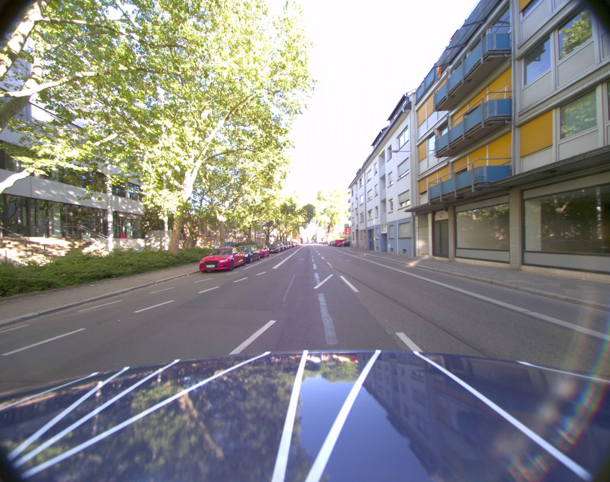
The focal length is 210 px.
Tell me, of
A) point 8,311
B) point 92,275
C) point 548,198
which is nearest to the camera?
point 8,311

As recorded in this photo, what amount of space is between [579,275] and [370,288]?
6.74 m

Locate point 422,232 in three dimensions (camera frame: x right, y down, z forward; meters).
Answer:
(9.14, -0.84, 16.84)

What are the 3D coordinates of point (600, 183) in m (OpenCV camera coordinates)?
(8.82, -1.79, 6.42)

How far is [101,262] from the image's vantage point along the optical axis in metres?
10.4

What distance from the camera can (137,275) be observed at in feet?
35.5

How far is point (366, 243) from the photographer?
32354 millimetres

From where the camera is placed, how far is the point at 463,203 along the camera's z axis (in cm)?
1180

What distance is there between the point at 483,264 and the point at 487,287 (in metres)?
4.06

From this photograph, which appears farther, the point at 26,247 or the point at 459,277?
the point at 26,247

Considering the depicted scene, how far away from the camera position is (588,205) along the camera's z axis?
12.6 meters

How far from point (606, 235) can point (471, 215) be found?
426 inches

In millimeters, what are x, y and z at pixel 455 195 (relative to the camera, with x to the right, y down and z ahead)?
(7299, -2348, 10475)

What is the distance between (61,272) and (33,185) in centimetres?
1568

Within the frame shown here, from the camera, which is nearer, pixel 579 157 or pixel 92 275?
pixel 579 157

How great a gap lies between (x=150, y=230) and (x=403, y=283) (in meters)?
38.7

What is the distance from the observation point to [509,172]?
9.03m

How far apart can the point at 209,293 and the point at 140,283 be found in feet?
14.5

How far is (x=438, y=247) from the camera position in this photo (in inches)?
573

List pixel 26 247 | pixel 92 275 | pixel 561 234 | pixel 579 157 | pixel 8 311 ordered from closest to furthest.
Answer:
pixel 8 311 < pixel 579 157 < pixel 92 275 < pixel 26 247 < pixel 561 234

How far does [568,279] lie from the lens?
724 centimetres

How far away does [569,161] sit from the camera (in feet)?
23.4

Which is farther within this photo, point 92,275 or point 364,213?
point 364,213
